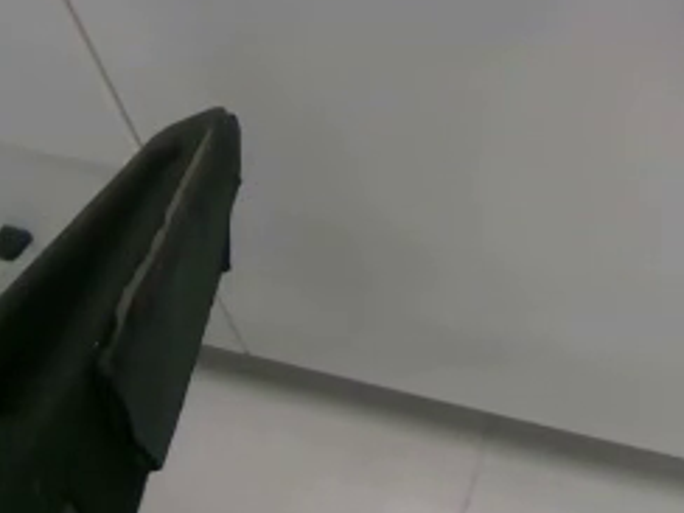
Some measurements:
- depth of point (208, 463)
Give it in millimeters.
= 790
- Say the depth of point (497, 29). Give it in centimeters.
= 36.4
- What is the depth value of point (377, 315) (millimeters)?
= 601
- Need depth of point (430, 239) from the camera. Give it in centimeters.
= 50.7
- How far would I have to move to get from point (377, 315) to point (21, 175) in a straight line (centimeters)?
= 23.6
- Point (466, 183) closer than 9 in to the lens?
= No.
